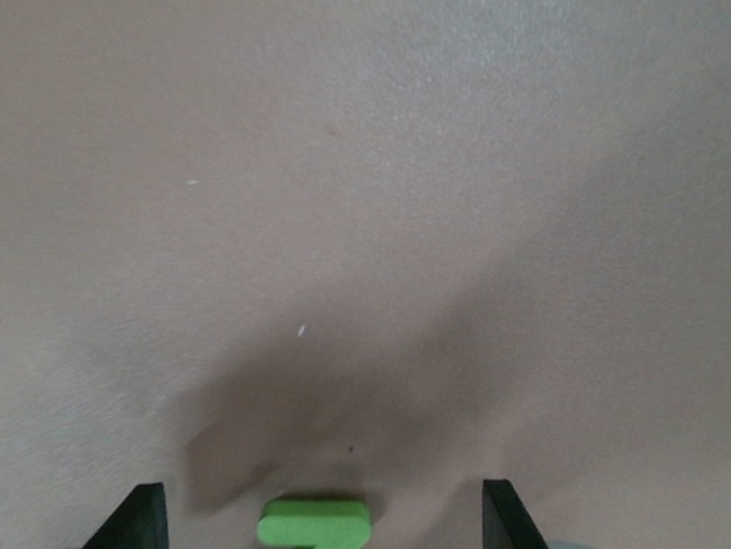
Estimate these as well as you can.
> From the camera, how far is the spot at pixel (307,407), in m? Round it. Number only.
0.15
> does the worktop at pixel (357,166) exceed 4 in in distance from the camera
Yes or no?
Yes.
